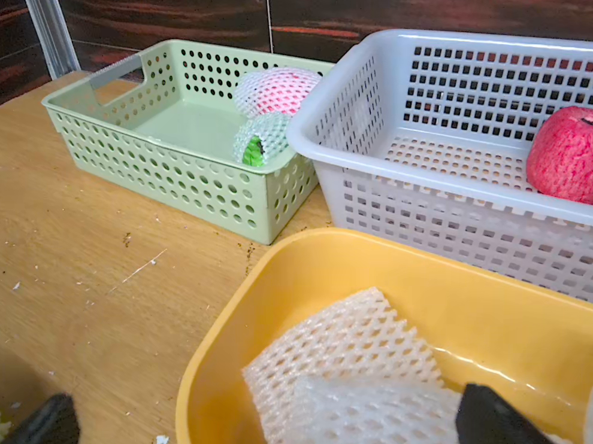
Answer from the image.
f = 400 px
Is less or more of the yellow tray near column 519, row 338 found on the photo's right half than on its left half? More.
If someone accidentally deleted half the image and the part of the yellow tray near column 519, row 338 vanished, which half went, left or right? Right.
